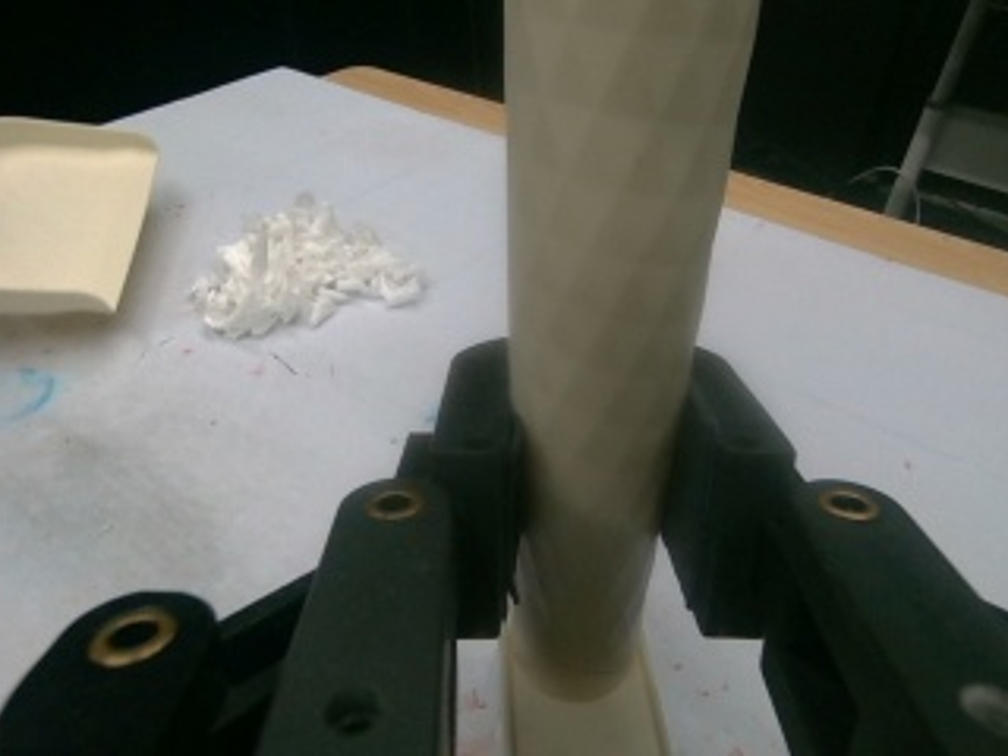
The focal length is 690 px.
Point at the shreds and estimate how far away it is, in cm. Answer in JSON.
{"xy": [300, 269], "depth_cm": 39.0}
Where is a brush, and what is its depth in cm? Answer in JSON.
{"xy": [618, 285], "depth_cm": 7.1}
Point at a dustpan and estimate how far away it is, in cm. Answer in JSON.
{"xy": [17, 215], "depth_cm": 38.0}
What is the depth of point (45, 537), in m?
0.262
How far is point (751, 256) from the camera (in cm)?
42.0
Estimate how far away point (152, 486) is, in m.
0.281
